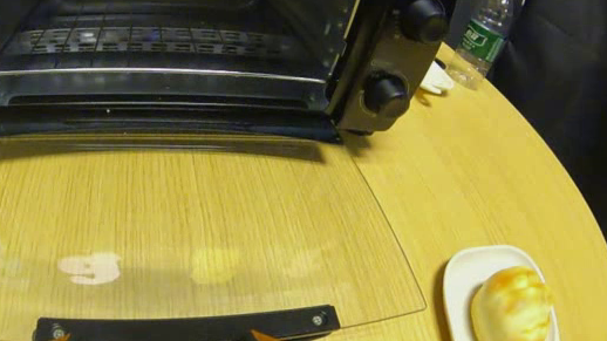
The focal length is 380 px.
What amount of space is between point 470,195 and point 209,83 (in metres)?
0.243

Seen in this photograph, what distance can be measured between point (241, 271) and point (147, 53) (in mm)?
181

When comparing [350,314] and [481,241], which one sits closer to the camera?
[350,314]

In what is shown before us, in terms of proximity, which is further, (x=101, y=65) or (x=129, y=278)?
(x=101, y=65)

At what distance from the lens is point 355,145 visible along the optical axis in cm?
30.3

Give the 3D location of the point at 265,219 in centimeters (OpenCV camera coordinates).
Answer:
(-2.2, 3.3, 21.9)

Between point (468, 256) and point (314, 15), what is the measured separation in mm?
226

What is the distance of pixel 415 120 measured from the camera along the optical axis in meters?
0.372

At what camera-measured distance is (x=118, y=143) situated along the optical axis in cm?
22.3

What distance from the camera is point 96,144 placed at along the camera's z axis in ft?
0.706

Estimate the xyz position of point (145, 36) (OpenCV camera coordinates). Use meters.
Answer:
(-0.114, -0.121, 0.256)

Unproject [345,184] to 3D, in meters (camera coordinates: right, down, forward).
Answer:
(0.030, 0.011, 0.265)

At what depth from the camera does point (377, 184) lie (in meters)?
0.277

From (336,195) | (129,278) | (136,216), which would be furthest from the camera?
(336,195)

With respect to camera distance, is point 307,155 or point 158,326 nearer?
point 158,326

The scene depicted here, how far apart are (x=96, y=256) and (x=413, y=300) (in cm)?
18.6

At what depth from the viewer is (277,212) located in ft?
0.740

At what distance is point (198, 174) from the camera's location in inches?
8.94

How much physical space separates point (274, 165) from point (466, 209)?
172 mm

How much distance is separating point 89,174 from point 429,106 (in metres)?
0.359

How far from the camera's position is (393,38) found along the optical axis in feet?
0.739

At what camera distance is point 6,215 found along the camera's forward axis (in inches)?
6.17

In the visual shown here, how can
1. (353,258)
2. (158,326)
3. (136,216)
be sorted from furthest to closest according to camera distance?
(353,258), (136,216), (158,326)
